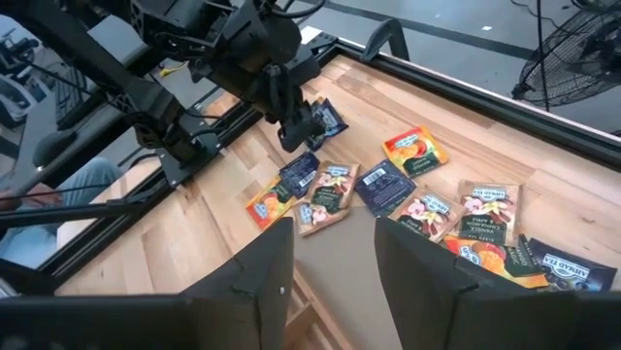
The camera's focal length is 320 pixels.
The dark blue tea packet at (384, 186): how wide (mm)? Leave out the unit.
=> 64
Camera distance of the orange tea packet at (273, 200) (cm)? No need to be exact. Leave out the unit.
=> 49
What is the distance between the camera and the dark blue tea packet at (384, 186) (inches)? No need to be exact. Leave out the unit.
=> 16
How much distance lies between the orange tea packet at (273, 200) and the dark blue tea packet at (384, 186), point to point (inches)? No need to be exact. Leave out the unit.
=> 7
